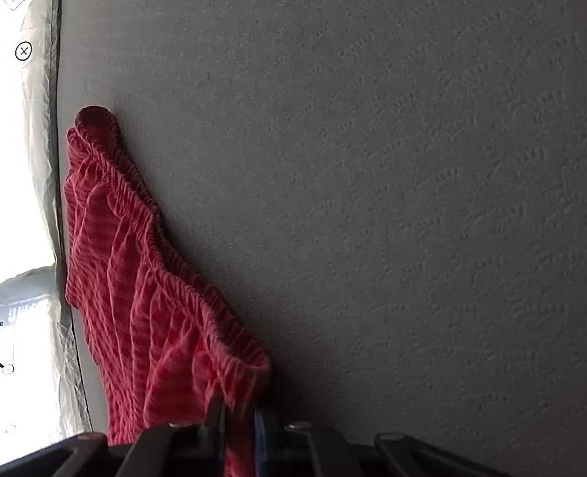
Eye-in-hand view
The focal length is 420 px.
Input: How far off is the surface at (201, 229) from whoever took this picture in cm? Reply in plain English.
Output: Approximately 21.1 cm.
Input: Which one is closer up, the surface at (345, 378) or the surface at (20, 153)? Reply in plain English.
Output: The surface at (345, 378) is closer to the camera.
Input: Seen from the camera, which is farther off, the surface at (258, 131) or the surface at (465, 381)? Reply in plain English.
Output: The surface at (258, 131) is deeper.
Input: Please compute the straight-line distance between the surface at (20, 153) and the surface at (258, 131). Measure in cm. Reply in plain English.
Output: That's roughly 54.7 cm.
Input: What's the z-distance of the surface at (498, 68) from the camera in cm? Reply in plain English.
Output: Close to 8.6 cm.
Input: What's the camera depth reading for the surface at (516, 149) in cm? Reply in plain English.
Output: It's roughly 8.7 cm from the lens.
